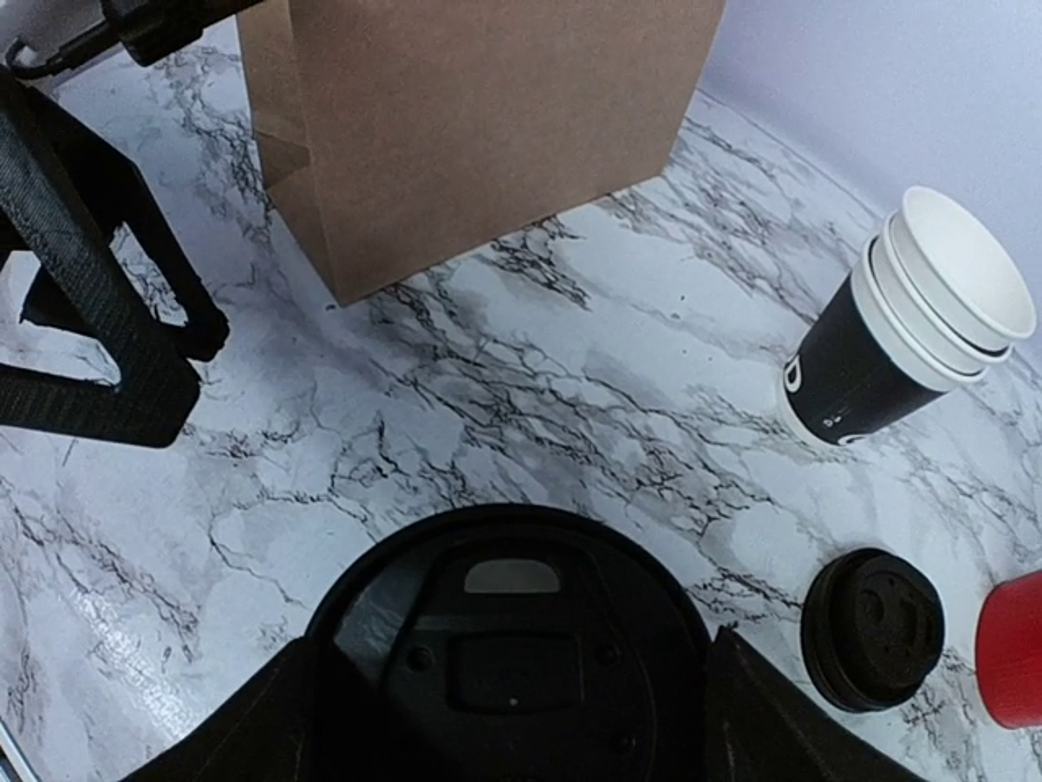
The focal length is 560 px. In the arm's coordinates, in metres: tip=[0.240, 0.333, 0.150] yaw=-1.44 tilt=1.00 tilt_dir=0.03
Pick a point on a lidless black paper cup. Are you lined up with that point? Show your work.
Lidless black paper cup: pixel (858, 373)
Going straight down, the gripper lands at: (514, 671)
Error right in the image ≈ 0.181 m
Error up in the image ≈ 0.120 m
Image right, in the arm's axes = (cos(yaw), sin(yaw)) = (cos(-1.44), sin(-1.44)) = (0.130, -0.991)
Image up, in the arm's axes = (-sin(yaw), cos(yaw)) = (0.991, 0.130)
Move = error right × image right + error up × image up = 0.181 × (0.130, -0.991) + 0.120 × (0.991, 0.130) = (0.142, -0.164) m
Target = tip + move = (0.240, 0.333) + (0.142, -0.164) = (0.382, 0.169) m
Distance to move = √(0.142² + (-0.164)²) = 0.217 m
Lined up (within 0.02 m)? 0.217 ≥ 0.02, so no
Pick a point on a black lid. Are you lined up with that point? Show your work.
Black lid: pixel (873, 611)
Going straight down, the gripper lands at: (514, 671)
Error right in the image ≈ 0.199 m
Error up in the image ≈ 0.013 m
Image right, in the arm's axes = (cos(yaw), sin(yaw)) = (cos(-1.44), sin(-1.44)) = (0.130, -0.991)
Image up, in the arm's axes = (-sin(yaw), cos(yaw)) = (0.991, 0.130)
Move = error right × image right + error up × image up = 0.199 × (0.130, -0.991) + 0.013 × (0.991, 0.130) = (0.039, -0.196) m
Target = tip + move = (0.240, 0.333) + (0.039, -0.196) = (0.279, 0.137) m
Distance to move = √(0.039² + (-0.196)²) = 0.200 m
Lined up (within 0.02 m)? 0.200 ≥ 0.02, so no
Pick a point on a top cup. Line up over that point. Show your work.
Top cup: pixel (967, 277)
Going straight down, the gripper lands at: (514, 671)
Error right in the image ≈ 0.200 m
Error up in the image ≈ 0.128 m
Image right, in the arm's axes = (cos(yaw), sin(yaw)) = (cos(-1.44), sin(-1.44)) = (0.130, -0.991)
Image up, in the arm's axes = (-sin(yaw), cos(yaw)) = (0.991, 0.130)
Move = error right × image right + error up × image up = 0.200 × (0.130, -0.991) + 0.128 × (0.991, 0.130) = (0.153, -0.182) m
Target = tip + move = (0.240, 0.333) + (0.153, -0.182) = (0.393, 0.151) m
Distance to move = √(0.153² + (-0.182)²) = 0.238 m
Lined up already (within 0.02 m)? 0.238 ≥ 0.02, so no
